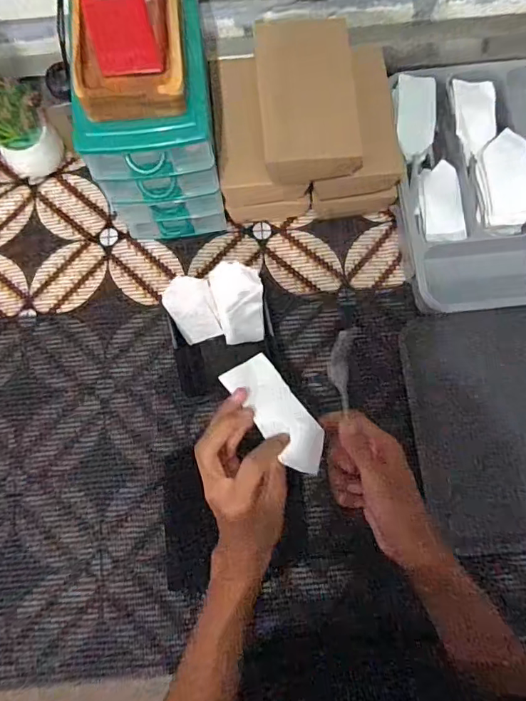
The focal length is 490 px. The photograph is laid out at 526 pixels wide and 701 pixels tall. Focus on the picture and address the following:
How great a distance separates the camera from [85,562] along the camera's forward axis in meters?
0.582

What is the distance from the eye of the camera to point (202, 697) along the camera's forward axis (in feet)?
1.352

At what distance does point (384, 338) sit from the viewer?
633 millimetres

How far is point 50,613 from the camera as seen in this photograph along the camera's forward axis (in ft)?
1.855

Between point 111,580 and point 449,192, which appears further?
point 449,192

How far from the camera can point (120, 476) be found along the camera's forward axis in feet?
1.982

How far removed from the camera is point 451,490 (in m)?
0.611

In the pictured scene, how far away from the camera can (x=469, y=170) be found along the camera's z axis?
64.7 cm

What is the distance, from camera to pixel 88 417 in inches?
24.54

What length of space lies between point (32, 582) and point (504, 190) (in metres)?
0.744

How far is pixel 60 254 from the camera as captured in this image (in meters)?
0.678

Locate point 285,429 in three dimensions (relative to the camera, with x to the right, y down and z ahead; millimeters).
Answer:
(19, 66, 415)

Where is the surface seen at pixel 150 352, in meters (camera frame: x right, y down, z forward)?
(-0.144, 0.003, 0.635)

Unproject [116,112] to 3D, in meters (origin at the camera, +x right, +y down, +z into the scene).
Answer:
(-0.136, -0.221, 0.459)

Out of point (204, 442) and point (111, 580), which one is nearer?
point (204, 442)

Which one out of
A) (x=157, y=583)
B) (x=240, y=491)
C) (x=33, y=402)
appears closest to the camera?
(x=240, y=491)

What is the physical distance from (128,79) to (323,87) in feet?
0.816

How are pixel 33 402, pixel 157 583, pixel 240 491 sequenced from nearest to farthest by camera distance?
pixel 240 491, pixel 157 583, pixel 33 402

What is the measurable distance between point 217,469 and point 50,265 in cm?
43.7

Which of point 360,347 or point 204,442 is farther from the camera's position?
point 360,347

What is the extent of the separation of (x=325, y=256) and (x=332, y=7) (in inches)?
11.86

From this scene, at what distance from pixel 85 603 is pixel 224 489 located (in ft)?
1.021

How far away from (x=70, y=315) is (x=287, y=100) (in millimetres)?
384
